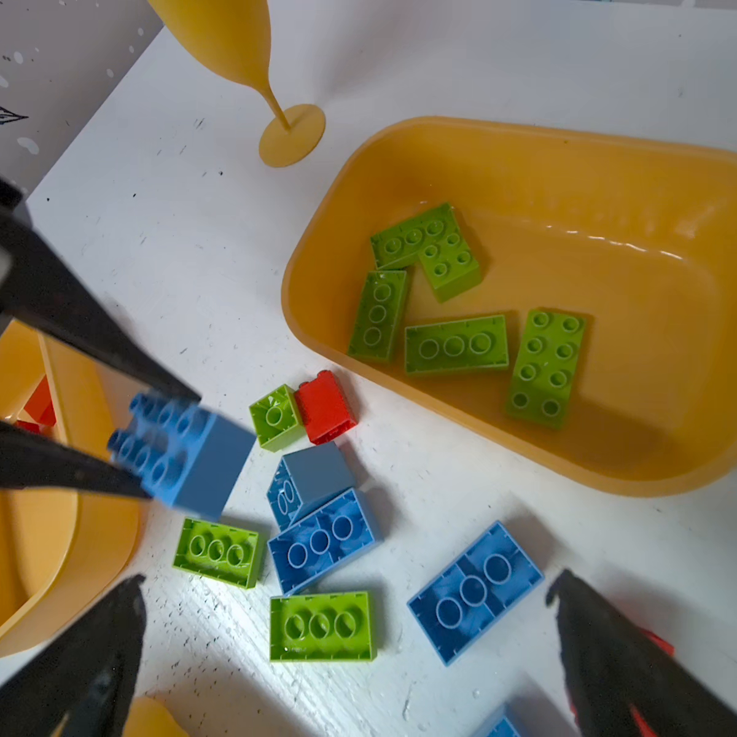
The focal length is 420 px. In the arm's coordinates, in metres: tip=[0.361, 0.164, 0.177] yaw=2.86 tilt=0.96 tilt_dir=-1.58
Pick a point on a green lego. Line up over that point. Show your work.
Green lego: at (323, 625)
Where the gripper would land: (447, 582)
Gap right in the image ≈ -0.077 m
Gap up in the image ≈ -0.021 m
Image right, in the arm's axes = (cos(yaw), sin(yaw)) = (cos(2.86), sin(2.86)) = (-0.961, 0.278)
Image up, in the arm's axes = (-sin(yaw), cos(yaw)) = (-0.278, -0.961)
Move = gap right × image right + gap up × image up = -0.077 × (-0.961, 0.278) + (-0.021) × (-0.278, -0.961) = (0.080, -0.001) m
Goal = tip + move = (0.361, 0.164) + (0.080, -0.001) = (0.441, 0.163) m
Distance to move = √(0.080² + (-0.001)²) = 0.080 m
Lined up to begin with (within 0.02 m)? 0.080 ≥ 0.02, so no
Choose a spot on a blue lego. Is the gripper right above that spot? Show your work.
Blue lego: at (495, 574)
Where the gripper would land: (447, 582)
Gap right in the image ≈ 0.024 m
Gap up in the image ≈ 0.003 m
Image right, in the arm's axes = (cos(yaw), sin(yaw)) = (cos(2.86), sin(2.86)) = (-0.961, 0.278)
Image up, in the arm's axes = (-sin(yaw), cos(yaw)) = (-0.278, -0.961)
Move = gap right × image right + gap up × image up = 0.024 × (-0.961, 0.278) + 0.003 × (-0.278, -0.961) = (-0.024, 0.004) m
Goal = tip + move = (0.361, 0.164) + (-0.024, 0.004) = (0.337, 0.168) m
Distance to move = √((-0.024)² + 0.004²) = 0.024 m
Lined up (within 0.02 m)? 0.024 ≥ 0.02, so no
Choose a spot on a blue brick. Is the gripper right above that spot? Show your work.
Blue brick: at (335, 533)
Where the gripper would land: (447, 582)
Gap right in the image ≈ -0.062 m
Gap up in the image ≈ 0.024 m
Image right, in the arm's axes = (cos(yaw), sin(yaw)) = (cos(2.86), sin(2.86)) = (-0.961, 0.278)
Image up, in the arm's axes = (-sin(yaw), cos(yaw)) = (-0.278, -0.961)
Move = gap right × image right + gap up × image up = -0.062 × (-0.961, 0.278) + 0.024 × (-0.278, -0.961) = (0.053, -0.040) m
Goal = tip + move = (0.361, 0.164) + (0.053, -0.040) = (0.414, 0.124) m
Distance to move = √(0.053² + (-0.040)²) = 0.066 m
Lined up (within 0.02 m)? 0.066 ≥ 0.02, so no
